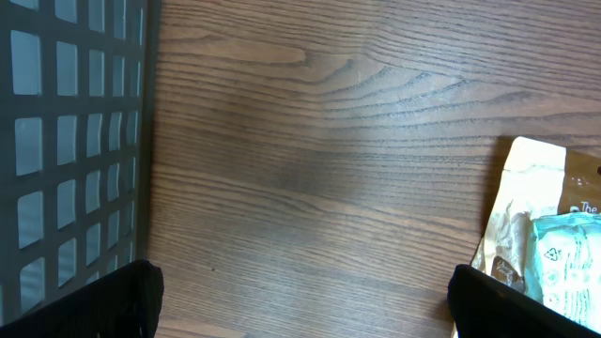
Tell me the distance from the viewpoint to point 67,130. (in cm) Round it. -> It's 16 cm away.
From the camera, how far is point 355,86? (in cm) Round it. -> The camera is 26 cm from point 355,86.
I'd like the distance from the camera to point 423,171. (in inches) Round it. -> Maybe 11 in.
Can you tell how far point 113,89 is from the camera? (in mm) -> The camera is 198 mm from point 113,89.
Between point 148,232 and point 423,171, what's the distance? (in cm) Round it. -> About 27 cm apart.
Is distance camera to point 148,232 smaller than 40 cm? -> yep
